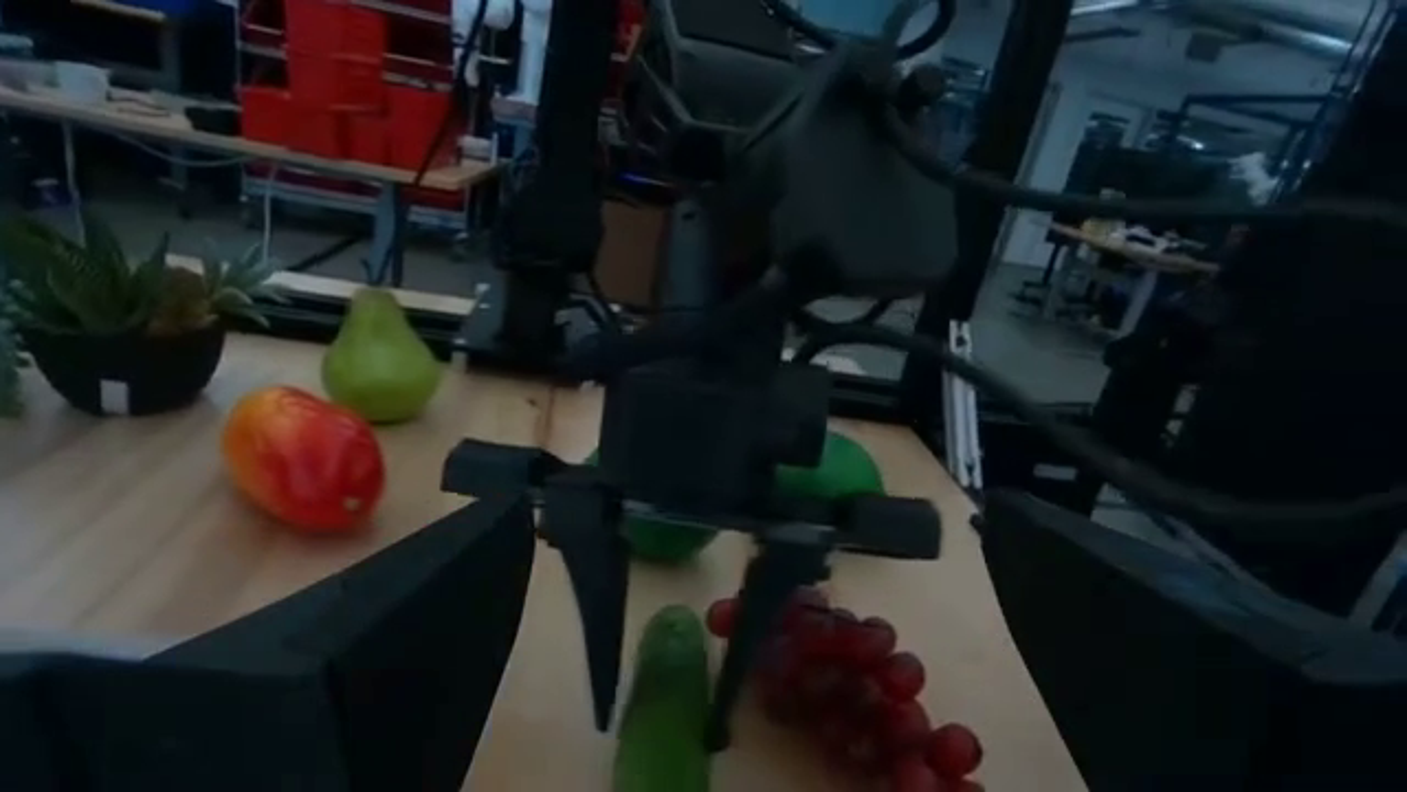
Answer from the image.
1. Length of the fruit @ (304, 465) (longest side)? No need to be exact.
Around 4 in long.
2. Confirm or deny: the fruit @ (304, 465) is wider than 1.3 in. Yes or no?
Yes.
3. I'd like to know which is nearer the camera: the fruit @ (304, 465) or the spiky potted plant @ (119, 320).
I'd say the fruit.
